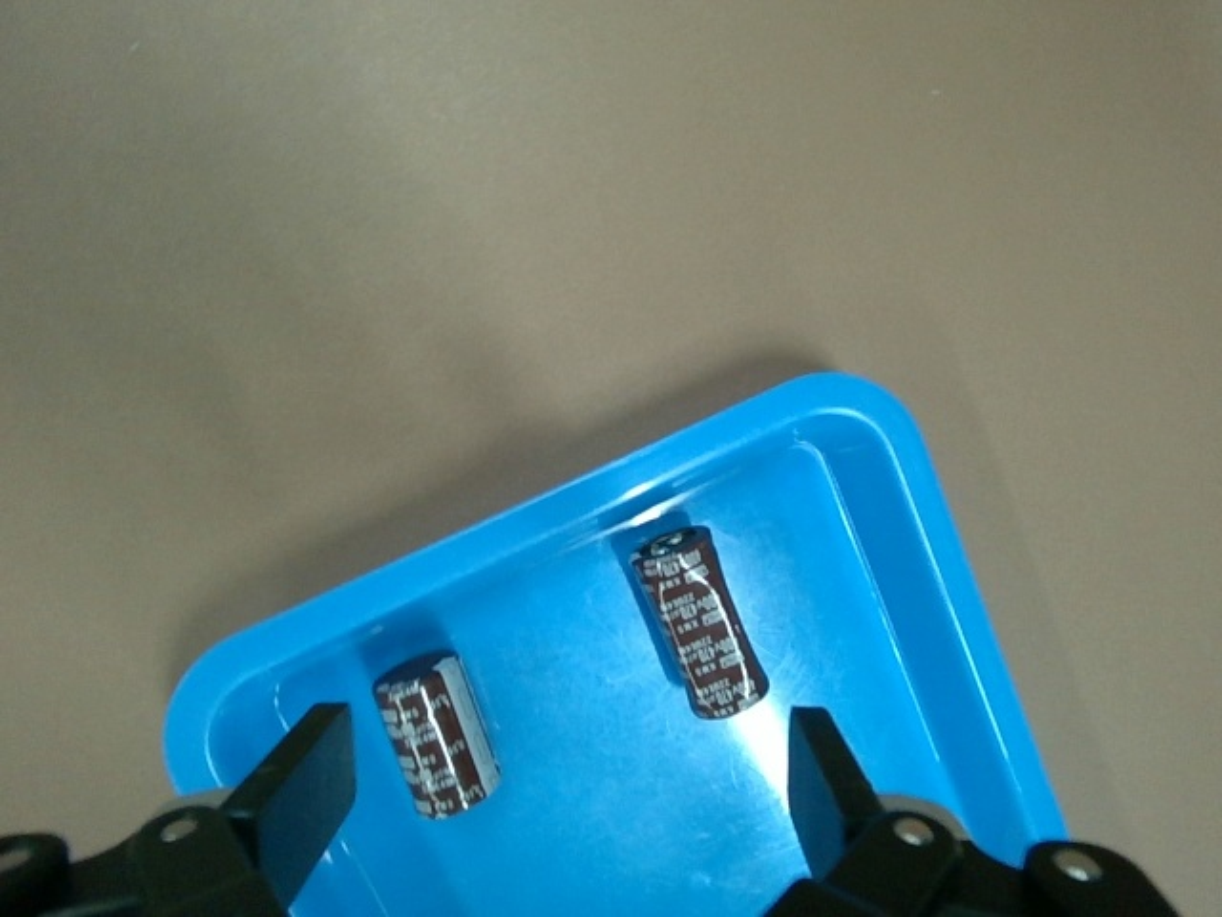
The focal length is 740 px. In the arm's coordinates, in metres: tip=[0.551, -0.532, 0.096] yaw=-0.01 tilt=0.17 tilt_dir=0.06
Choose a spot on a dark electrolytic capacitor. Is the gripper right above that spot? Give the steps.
Dark electrolytic capacitor: pixel (680, 574)
Going straight down, the gripper lands at: (539, 620)
Gap right in the image ≈ 0.045 m
Gap up in the image ≈ 0.020 m
Image right, in the arm's axes = (cos(yaw), sin(yaw)) = (cos(-0.01), sin(-0.01)) = (1.000, -0.010)
Image up, in the arm's axes = (-sin(yaw), cos(yaw)) = (0.010, 1.000)
Move = gap right · image right + gap up · image up = 0.045 · (1.000, -0.010) + 0.020 · (0.010, 1.000) = (0.045, 0.020) m
Target = tip + move = (0.551, -0.532) + (0.045, 0.020) = (0.596, -0.512) m
Length of the move = √(0.045² + 0.020²) = 0.049 m
Lined up (within 0.02 m)? 0.049 ≥ 0.02, so no
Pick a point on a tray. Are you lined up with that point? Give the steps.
Tray: pixel (634, 807)
Going straight down, the gripper lands at: (539, 620)
Gap right in the image ≈ 0.034 m
Gap up in the image ≈ -0.074 m
Image right, in the arm's axes = (cos(yaw), sin(yaw)) = (cos(-0.01), sin(-0.01)) = (1.000, -0.010)
Image up, in the arm's axes = (-sin(yaw), cos(yaw)) = (0.010, 1.000)
Move = gap right · image right + gap up · image up = 0.034 · (1.000, -0.010) + (-0.074) · (0.010, 1.000) = (0.033, -0.074) m
Target = tip + move = (0.551, -0.532) + (0.033, -0.074) = (0.584, -0.606) m
Length of the move = √(0.033² + (-0.074)²) = 0.081 m
Lined up (within 0.02 m)? 0.081 ≥ 0.02, so no
